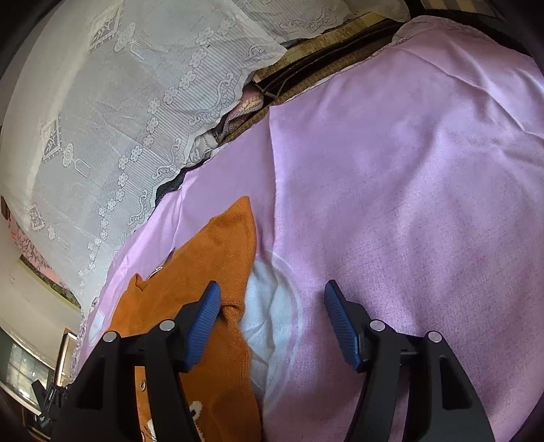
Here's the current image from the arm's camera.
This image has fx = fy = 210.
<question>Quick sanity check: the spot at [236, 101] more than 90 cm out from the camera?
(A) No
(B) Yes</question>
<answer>(A)</answer>
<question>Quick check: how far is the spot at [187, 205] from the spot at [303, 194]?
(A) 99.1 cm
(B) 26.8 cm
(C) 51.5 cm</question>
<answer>(B)</answer>
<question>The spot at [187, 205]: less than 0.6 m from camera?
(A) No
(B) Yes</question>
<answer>(B)</answer>
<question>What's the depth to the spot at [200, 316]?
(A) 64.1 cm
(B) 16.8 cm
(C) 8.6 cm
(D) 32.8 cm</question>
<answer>(C)</answer>
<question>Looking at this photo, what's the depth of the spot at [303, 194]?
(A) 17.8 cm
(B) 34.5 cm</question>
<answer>(A)</answer>
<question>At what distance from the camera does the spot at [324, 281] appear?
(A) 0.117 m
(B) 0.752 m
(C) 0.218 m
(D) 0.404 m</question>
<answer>(A)</answer>
